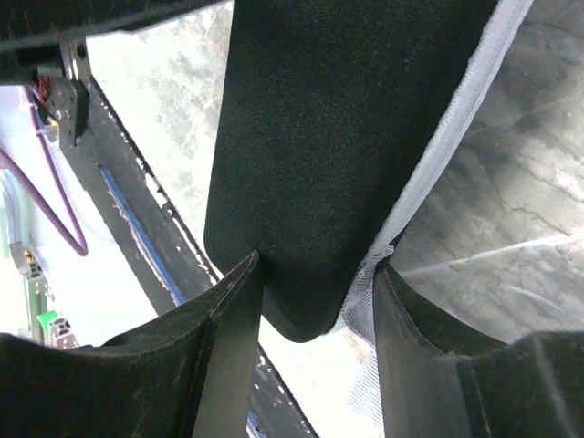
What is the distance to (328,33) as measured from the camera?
0.324ft

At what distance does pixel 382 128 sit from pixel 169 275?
0.29 metres

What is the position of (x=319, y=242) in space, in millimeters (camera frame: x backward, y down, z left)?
(-122, 7, -9)

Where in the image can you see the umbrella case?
(342, 137)

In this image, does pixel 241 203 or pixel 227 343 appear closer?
pixel 227 343

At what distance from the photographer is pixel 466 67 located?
8.3 cm

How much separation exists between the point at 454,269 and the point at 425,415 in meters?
0.10

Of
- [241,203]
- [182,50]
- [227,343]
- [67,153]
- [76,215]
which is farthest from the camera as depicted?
[76,215]

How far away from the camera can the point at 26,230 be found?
71.6cm

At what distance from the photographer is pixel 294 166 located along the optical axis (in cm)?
12.0

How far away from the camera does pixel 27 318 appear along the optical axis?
0.81 meters

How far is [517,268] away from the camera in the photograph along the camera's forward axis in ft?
0.42

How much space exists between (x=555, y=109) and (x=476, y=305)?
0.07 m

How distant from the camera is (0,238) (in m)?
0.71

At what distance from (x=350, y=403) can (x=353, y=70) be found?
182 millimetres

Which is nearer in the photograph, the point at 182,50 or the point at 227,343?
the point at 227,343

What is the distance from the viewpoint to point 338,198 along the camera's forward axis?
4.37 inches

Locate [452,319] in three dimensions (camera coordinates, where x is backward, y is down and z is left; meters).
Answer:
(-0.085, 0.023, -0.036)
